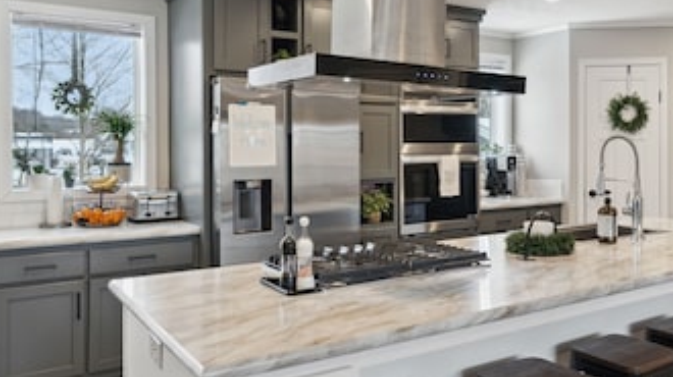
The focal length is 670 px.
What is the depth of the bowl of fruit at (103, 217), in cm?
391.4
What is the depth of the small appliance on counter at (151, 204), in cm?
412.9
